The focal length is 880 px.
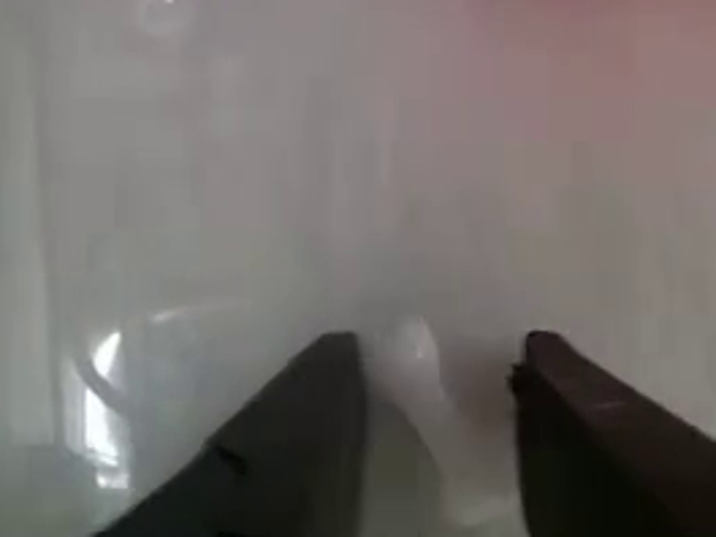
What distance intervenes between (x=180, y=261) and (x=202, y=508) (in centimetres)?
4.5

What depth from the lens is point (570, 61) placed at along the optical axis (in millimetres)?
112

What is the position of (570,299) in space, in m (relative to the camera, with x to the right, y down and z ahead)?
(0.026, 0.004, 0.108)

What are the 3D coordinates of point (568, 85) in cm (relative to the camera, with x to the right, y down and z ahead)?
(2.7, -2.3, 11.2)

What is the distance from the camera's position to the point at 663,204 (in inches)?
4.35

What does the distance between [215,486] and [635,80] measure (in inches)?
2.99

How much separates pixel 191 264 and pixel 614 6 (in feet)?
0.208

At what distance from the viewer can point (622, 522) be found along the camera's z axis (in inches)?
2.92

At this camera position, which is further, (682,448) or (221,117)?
(221,117)

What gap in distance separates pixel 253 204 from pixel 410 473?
37 millimetres

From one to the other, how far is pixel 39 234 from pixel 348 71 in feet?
0.138

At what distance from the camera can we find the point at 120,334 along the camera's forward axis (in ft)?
0.342

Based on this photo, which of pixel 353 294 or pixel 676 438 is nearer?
pixel 676 438

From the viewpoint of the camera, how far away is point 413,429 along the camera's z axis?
0.344 ft

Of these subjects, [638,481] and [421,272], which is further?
[421,272]

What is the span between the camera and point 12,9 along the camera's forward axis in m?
0.109

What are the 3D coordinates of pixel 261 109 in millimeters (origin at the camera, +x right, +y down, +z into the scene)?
(-12, -20, 109)

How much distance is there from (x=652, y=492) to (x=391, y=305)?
0.144ft

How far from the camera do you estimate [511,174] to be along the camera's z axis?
0.110 metres

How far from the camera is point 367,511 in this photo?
103mm

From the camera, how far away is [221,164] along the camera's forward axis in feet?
0.353
